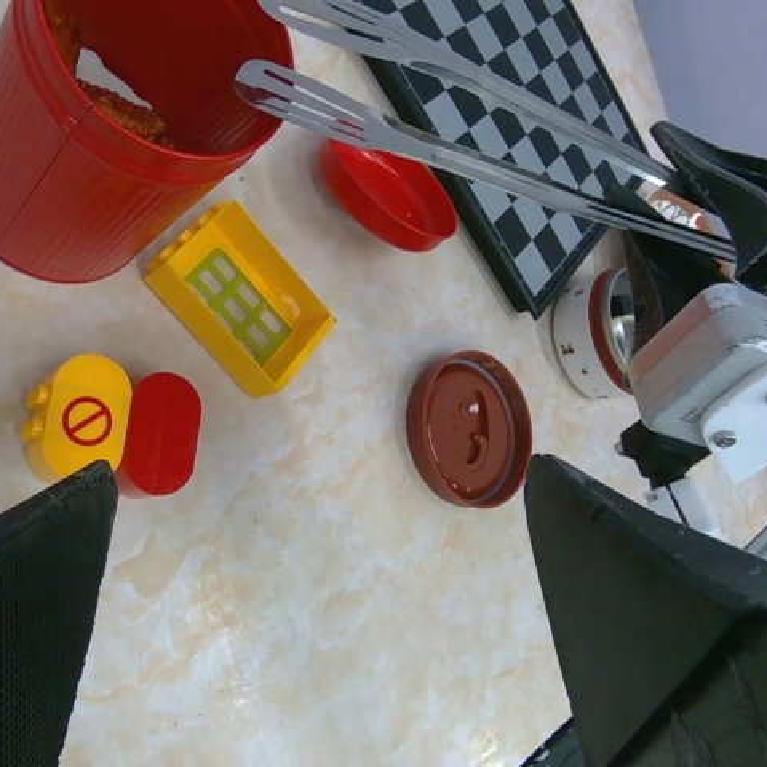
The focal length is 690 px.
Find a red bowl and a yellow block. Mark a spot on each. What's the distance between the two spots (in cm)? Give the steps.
Red bowl: at (405, 192), depth ~ 51.7 cm
Yellow block: at (80, 400), depth ~ 32.7 cm
Difference in the image plane ~ 23.2 cm
Depth difference = 51.7 - 32.7 = 19.0 cm
Straight-line distance = sqrt(difference in the image plane**2 + depth difference**2) = sqrt(23.2**2 + 19.0**2) = 30.0 cm
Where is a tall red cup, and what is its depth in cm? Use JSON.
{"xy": [71, 190], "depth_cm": 27.1}
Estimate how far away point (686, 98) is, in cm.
87.8
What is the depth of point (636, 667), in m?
0.097
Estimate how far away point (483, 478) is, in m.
0.516
